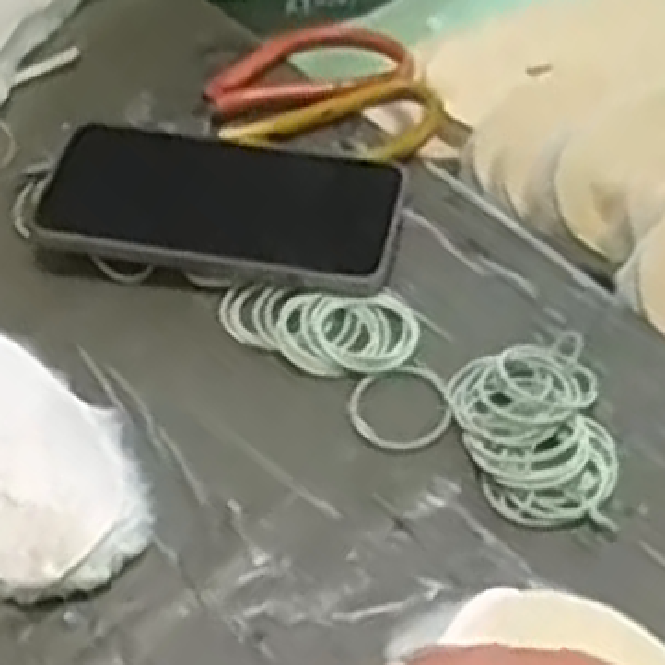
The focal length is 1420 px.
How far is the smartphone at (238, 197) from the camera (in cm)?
62.3
